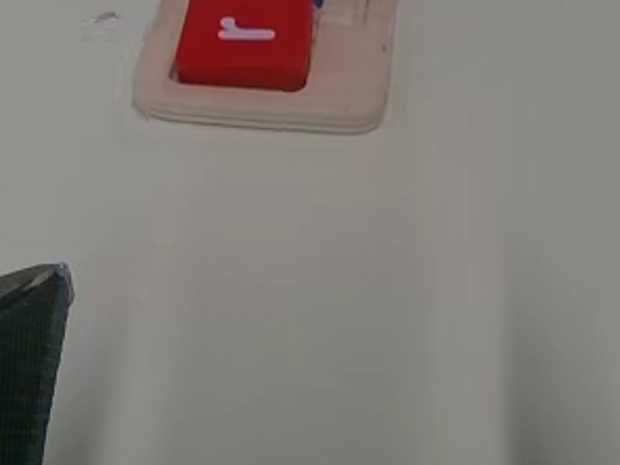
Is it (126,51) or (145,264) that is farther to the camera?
(126,51)

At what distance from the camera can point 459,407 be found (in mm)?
162

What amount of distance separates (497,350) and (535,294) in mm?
16

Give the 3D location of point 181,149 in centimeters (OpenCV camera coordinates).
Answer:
(-3.2, -2.0, 20.3)

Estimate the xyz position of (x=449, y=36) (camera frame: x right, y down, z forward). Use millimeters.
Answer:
(38, -54, 226)

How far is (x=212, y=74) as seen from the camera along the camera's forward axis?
20.4 centimetres

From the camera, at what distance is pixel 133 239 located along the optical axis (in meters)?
0.186

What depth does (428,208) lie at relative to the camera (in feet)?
0.626

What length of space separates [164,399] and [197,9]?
0.341 feet

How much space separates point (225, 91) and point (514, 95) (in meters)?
0.074

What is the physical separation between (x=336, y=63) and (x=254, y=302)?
7.1cm

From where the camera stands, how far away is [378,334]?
17.2 cm

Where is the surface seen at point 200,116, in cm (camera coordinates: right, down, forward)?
(-2.7, -2.9, 20.4)

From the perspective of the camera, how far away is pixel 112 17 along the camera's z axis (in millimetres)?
233

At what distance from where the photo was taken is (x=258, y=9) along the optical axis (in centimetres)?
21.2

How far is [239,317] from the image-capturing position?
0.174 m

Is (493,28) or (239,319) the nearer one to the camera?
(239,319)

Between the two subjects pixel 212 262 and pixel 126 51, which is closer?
pixel 212 262

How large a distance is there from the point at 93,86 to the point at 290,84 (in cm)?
5.4

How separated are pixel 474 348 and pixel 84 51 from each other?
0.436 ft

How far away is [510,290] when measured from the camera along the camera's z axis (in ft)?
0.582
